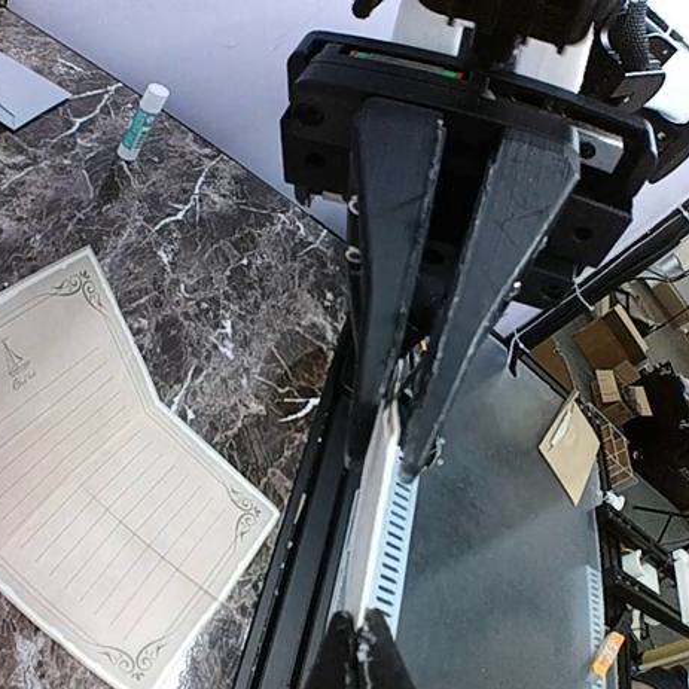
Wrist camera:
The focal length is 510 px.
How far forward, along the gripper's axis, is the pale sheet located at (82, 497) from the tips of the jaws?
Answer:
169 millimetres
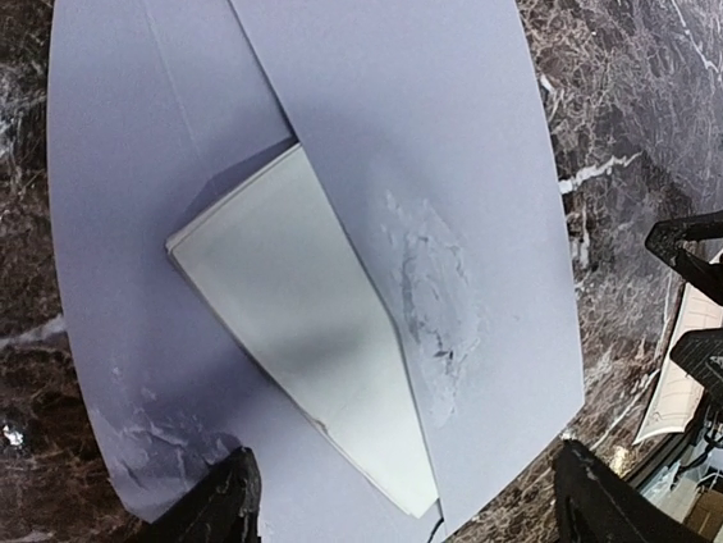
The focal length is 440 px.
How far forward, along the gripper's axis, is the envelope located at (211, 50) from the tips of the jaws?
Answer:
30 millimetres
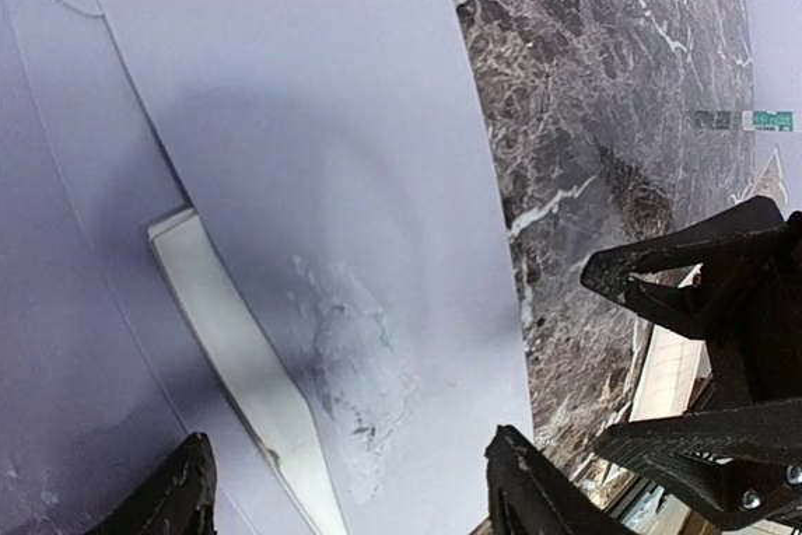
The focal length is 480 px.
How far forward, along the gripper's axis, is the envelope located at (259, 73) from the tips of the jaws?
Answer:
39 millimetres
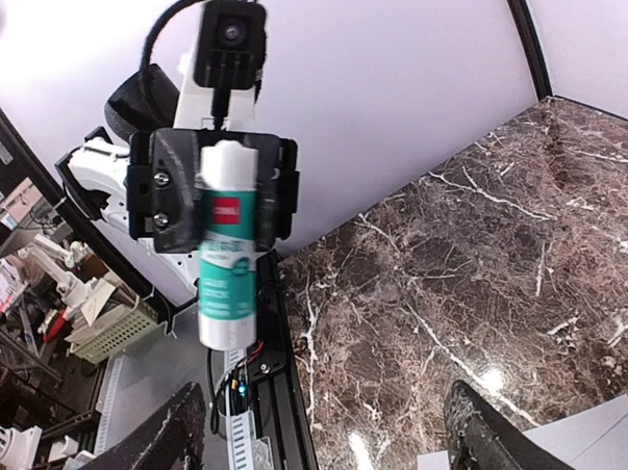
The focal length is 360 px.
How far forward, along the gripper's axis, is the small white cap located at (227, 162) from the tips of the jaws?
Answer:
61 millimetres
